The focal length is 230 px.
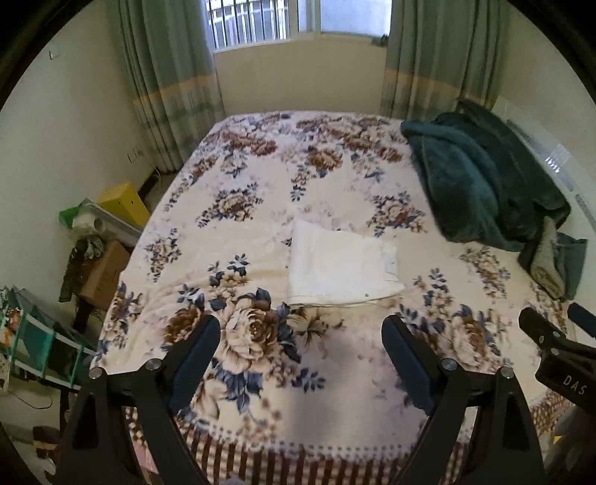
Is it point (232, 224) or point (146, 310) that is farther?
point (232, 224)

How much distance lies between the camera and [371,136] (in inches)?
39.00

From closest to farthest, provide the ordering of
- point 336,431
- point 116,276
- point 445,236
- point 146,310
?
point 336,431, point 146,310, point 445,236, point 116,276

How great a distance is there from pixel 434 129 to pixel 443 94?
0.68 metres

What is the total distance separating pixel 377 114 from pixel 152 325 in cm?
174.3

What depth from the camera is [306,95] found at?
4.258ft

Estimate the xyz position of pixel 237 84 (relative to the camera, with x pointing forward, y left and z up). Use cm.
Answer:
(124.5, 42.8, 120.5)

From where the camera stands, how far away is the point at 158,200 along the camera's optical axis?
158.6cm

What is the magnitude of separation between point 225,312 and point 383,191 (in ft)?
2.18

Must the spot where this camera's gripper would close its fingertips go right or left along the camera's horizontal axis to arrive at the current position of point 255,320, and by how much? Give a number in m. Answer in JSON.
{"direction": "left", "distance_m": 0.099}

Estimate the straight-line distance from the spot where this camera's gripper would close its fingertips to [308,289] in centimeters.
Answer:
41.4

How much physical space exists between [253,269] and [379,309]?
13.44 inches

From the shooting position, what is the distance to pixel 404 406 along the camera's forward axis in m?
0.38

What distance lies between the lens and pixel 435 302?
0.54 meters

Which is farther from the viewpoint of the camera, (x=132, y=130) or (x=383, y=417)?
(x=132, y=130)

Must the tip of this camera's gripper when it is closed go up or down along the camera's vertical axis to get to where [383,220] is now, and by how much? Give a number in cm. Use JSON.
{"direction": "up", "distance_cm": 14.5}

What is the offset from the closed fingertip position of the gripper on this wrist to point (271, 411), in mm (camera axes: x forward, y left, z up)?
(264, 55, -293)

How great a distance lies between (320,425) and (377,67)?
177.3 cm

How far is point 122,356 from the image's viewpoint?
46.2 cm

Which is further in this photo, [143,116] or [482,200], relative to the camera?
[143,116]

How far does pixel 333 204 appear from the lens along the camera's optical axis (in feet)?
2.42

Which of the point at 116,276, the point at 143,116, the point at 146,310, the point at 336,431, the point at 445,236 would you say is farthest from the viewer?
the point at 143,116

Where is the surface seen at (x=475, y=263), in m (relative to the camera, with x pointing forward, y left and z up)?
(0.601, -0.598, -0.030)

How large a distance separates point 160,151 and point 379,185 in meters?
1.76

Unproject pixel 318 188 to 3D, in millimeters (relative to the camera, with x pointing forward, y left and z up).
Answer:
(780, -73, 232)

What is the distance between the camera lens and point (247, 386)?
0.43 metres

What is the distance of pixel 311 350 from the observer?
47.6 cm
